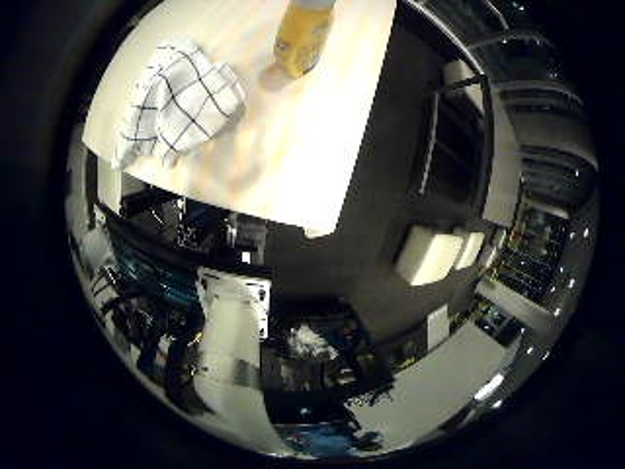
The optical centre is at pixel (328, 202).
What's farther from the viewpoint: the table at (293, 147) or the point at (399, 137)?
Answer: The point at (399, 137).
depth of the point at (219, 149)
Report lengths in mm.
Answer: 210 millimetres.
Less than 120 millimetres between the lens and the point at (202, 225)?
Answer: No.
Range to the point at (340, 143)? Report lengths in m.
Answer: 0.271 metres.
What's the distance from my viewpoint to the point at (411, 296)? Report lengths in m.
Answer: 1.497 metres.
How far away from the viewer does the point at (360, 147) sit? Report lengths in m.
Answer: 0.995 metres.
